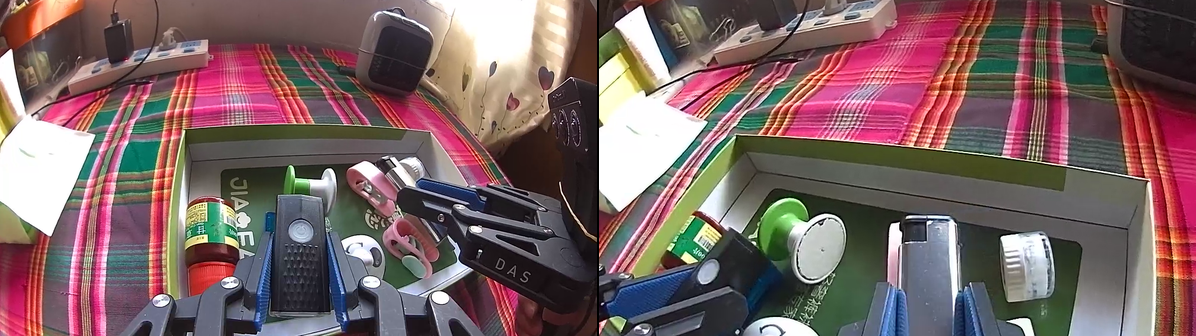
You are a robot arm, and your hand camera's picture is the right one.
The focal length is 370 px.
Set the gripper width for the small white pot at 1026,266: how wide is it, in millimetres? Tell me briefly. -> roughly 21 millimeters
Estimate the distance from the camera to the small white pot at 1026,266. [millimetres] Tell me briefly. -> Approximately 130 millimeters.
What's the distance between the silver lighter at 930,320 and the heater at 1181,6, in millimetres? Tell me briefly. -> Close to 252 millimeters.
